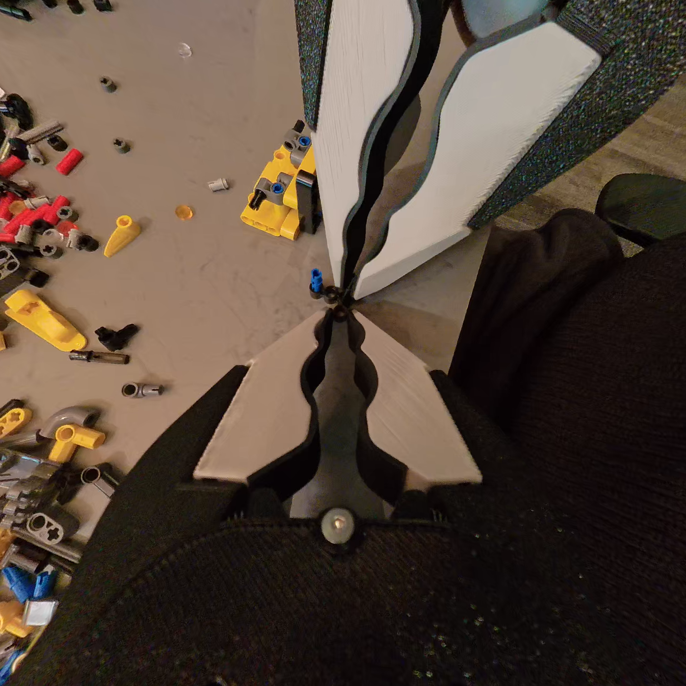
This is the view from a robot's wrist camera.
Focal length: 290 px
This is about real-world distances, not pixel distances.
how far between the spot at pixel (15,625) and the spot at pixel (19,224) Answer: 177 millimetres
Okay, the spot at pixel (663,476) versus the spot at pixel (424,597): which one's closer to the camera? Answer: the spot at pixel (424,597)
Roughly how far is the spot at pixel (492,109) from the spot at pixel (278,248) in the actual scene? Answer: 116 millimetres
